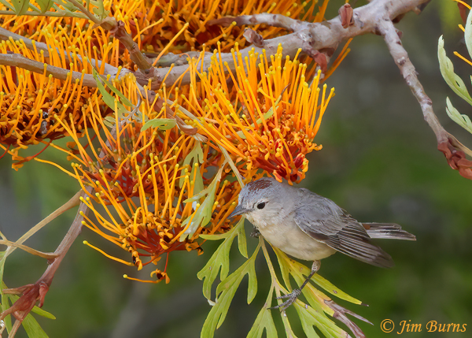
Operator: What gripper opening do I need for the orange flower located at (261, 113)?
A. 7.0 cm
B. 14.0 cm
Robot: A
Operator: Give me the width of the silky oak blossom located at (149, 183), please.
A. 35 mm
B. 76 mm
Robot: B
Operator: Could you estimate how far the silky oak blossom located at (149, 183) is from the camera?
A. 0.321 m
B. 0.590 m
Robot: A
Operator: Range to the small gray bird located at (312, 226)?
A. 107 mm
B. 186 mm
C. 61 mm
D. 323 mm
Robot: D
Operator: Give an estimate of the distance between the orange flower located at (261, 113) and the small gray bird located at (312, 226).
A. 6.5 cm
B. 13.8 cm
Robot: A
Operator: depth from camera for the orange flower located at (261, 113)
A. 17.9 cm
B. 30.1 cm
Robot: B
